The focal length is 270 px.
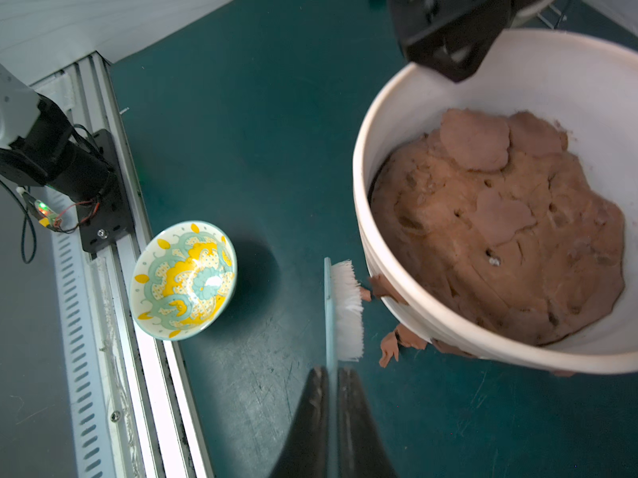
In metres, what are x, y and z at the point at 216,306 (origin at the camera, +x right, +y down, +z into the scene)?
(-0.119, 0.073, 0.314)

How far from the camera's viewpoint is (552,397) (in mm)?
257

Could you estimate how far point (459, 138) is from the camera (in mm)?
217

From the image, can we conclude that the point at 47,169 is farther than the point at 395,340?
Yes

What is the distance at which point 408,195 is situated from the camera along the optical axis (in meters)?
0.220

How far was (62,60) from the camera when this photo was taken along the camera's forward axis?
52.5 cm

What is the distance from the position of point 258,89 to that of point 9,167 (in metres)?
0.328

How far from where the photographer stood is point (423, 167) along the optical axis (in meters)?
0.225

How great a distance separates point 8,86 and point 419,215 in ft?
1.278

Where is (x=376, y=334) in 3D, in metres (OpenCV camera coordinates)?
(0.064, 0.098, 0.298)

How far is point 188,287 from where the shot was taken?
33.5cm

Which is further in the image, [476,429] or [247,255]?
[247,255]

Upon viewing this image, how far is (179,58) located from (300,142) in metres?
0.323

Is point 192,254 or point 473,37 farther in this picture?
point 192,254

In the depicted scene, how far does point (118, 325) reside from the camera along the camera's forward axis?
0.347 m

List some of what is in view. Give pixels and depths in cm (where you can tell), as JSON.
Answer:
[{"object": "yellow-patterned dish", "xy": [184, 279], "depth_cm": 33.8}, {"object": "brown cracked soil mass", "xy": [507, 240], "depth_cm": 19.5}, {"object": "light-blue brush", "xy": [343, 306]}]

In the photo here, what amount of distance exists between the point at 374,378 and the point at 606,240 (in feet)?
0.727

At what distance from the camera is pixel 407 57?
0.556ft
